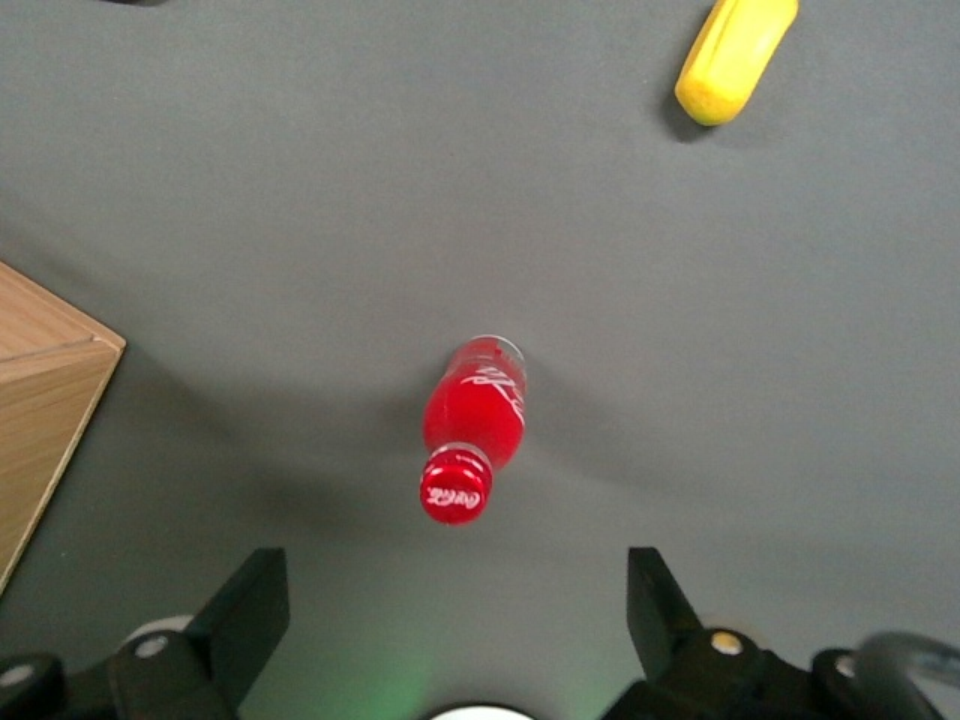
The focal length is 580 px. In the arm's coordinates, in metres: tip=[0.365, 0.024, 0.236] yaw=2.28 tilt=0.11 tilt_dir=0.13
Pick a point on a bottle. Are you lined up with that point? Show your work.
Bottle: at (474, 408)
Going straight down, the gripper lands at: (475, 450)
Error right in the picture ≈ -0.005 m
Error up in the picture ≈ 0.004 m
Picture right, in the arm's axes = (cos(yaw), sin(yaw)) = (cos(2.28), sin(2.28)) = (-0.651, 0.759)
Picture up, in the arm's axes = (-sin(yaw), cos(yaw)) = (-0.759, -0.651)
Move = error right × picture right + error up × picture up = -0.005 × (-0.651, 0.759) + 0.004 × (-0.759, -0.651) = (0.000, -0.006) m
Target = tip + move = (0.365, 0.024) + (0.000, -0.006) = (0.365, 0.018) m
Length of the move = √(0.000² + (-0.006)²) = 0.006 m
Lined up (within 0.02 m)? 0.006 < 0.02, so yes
